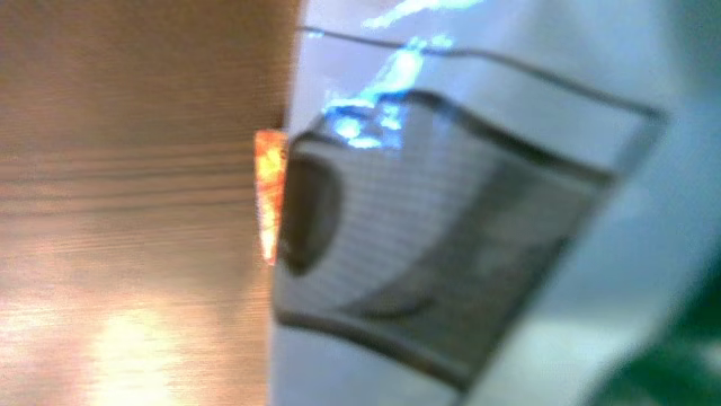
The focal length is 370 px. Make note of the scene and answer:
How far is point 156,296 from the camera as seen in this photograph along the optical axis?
0.245 metres

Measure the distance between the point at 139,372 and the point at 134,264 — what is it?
89 millimetres

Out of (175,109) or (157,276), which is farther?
(157,276)

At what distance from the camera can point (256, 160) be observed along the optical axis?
8.46 inches

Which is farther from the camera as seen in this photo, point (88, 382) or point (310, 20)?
point (88, 382)

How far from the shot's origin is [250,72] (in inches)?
7.90

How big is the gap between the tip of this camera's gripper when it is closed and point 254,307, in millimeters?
169

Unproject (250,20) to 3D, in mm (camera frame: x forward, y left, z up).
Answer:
(193, 57, 96)

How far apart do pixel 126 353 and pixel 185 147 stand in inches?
6.36

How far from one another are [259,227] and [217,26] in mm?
115

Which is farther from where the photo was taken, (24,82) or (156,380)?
(156,380)

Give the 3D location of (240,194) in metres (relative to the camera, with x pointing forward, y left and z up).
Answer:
(0.222, 0.071, 0.004)

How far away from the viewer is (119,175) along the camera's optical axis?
220mm

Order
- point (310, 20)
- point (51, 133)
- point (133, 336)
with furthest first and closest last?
point (133, 336)
point (51, 133)
point (310, 20)

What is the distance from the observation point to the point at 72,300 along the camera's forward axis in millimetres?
247

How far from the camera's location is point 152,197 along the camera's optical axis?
224 millimetres

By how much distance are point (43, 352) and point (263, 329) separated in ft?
0.535

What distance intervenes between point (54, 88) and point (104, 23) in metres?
0.049

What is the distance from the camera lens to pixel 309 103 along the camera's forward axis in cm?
20.6

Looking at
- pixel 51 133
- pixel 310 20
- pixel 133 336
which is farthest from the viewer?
pixel 133 336

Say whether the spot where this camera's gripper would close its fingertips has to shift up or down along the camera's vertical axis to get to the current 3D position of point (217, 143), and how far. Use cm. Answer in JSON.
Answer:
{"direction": "up", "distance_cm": 6.9}

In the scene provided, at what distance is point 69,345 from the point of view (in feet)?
0.849

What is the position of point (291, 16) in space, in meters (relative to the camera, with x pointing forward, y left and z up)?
(0.192, 0.035, 0.098)

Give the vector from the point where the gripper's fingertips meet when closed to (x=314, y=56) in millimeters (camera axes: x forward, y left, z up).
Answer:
(104, 23, 114)

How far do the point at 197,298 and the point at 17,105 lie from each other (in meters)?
0.154

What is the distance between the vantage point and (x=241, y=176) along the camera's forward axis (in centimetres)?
21.8
